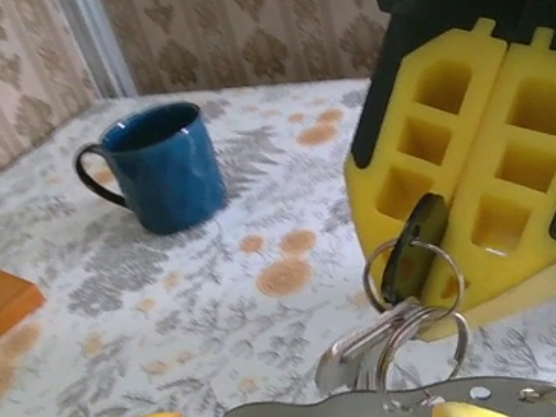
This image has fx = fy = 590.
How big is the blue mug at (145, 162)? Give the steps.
Actual span ≈ 11.3 cm
Edges: (129, 116), (170, 233)
Span in pixels = √((170 - 129)² + (233 - 116)²) = 124 px
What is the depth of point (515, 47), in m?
0.11
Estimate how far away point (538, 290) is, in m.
0.12
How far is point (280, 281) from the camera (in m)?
0.42
